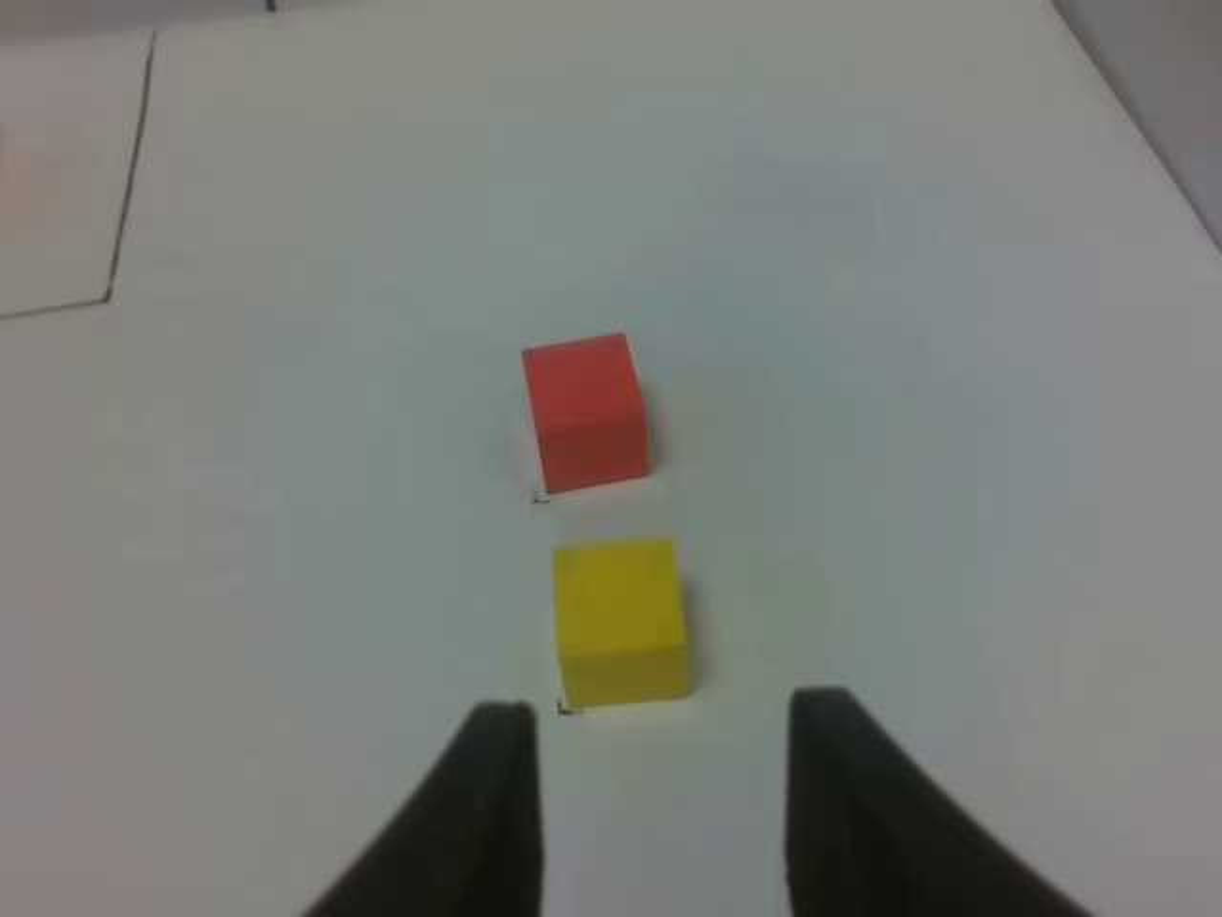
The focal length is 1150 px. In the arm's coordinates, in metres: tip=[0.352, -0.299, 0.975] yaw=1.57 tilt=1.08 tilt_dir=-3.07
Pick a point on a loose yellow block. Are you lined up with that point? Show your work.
Loose yellow block: pixel (621, 619)
Where the gripper would land if lowered vertically: below the picture
Gap right in the picture ≈ -0.026 m
Gap up in the picture ≈ 0.138 m
Picture right, in the arm's axes = (cos(yaw), sin(yaw)) = (cos(1.57), sin(1.57)) = (0.001, 1.000)
Picture up, in the arm's axes = (-sin(yaw), cos(yaw)) = (-1.000, 0.001)
Move = gap right × picture right + gap up × picture up = -0.026 × (0.001, 1.000) + 0.138 × (-1.000, 0.001) = (-0.138, -0.026) m
Goal = tip + move = (0.352, -0.299) + (-0.138, -0.026) = (0.214, -0.325) m
Distance to move = √((-0.138)² + (-0.026)²) = 0.140 m
Lined up (within 0.02 m)? 0.140 ≥ 0.02, so no
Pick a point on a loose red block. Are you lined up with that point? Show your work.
Loose red block: pixel (587, 409)
Where the gripper would land if lowered vertically: below the picture
Gap right in the picture ≈ -0.037 m
Gap up in the picture ≈ 0.225 m
Picture right, in the arm's axes = (cos(yaw), sin(yaw)) = (cos(1.57), sin(1.57)) = (0.001, 1.000)
Picture up, in the arm's axes = (-sin(yaw), cos(yaw)) = (-1.000, 0.001)
Move = gap right × picture right + gap up × picture up = -0.037 × (0.001, 1.000) + 0.225 × (-1.000, 0.001) = (-0.225, -0.037) m
Goal = tip + move = (0.352, -0.299) + (-0.225, -0.037) = (0.127, -0.336) m
Distance to move = √((-0.225)² + (-0.037)²) = 0.228 m
Lined up (within 0.02 m)? 0.228 ≥ 0.02, so no
